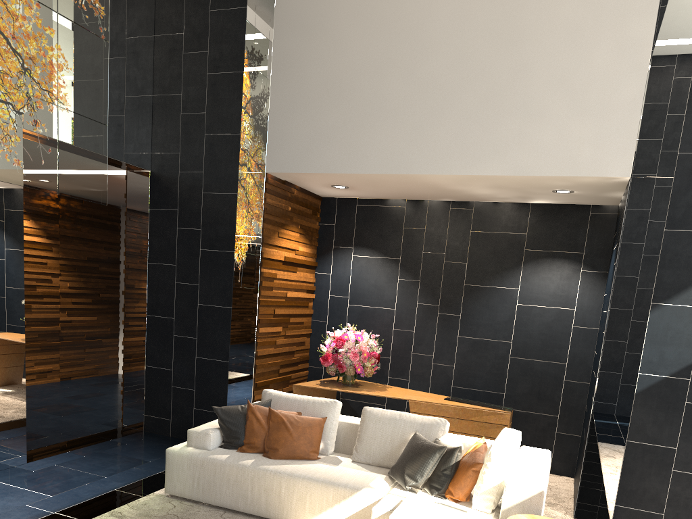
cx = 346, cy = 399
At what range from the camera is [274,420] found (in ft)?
15.0

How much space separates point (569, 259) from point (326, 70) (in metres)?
2.97

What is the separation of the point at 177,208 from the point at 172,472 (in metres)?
2.95

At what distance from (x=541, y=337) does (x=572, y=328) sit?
310 millimetres

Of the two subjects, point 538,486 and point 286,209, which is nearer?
point 538,486

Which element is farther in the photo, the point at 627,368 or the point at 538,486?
the point at 627,368

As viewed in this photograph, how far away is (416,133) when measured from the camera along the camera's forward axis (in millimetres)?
5047

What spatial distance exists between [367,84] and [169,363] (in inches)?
134

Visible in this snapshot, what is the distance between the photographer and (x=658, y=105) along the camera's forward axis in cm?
437

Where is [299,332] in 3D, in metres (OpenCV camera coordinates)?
(-0.54, -0.78, 6.75)

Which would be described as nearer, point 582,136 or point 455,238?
point 582,136

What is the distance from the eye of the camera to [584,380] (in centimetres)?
603

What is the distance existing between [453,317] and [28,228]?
6052mm

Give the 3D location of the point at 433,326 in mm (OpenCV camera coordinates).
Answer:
(980, -822, 6524)

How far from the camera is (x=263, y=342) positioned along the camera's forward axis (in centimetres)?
602

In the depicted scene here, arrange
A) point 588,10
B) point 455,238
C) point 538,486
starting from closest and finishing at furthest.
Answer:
point 538,486, point 588,10, point 455,238

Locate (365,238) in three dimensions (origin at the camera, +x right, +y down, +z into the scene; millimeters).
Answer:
(221, -1847, 6672)

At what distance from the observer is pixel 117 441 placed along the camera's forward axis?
20.0 feet

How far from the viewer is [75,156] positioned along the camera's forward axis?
161 inches

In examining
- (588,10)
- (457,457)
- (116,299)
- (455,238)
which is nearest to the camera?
(457,457)

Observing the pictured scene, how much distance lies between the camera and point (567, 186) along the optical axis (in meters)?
5.06

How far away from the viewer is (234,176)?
226 inches

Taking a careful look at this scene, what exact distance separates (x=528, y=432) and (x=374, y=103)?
11.9ft
